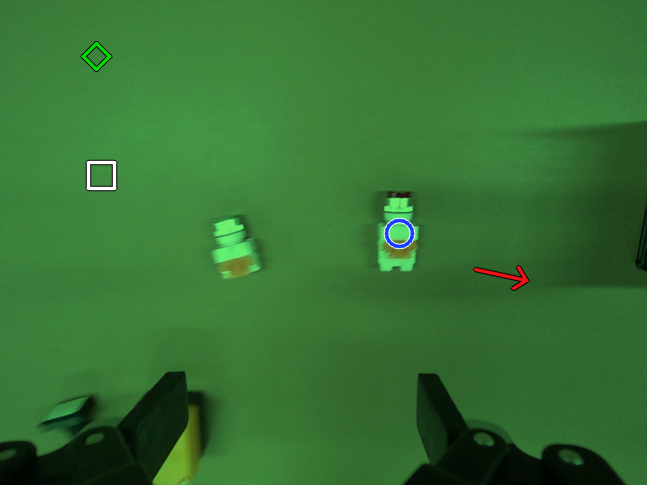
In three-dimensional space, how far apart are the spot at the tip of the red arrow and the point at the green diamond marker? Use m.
0.513
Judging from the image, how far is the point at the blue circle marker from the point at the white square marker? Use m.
0.322
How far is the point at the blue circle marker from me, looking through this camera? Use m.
0.400
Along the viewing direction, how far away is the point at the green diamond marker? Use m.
0.392
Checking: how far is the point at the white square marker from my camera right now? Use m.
0.417
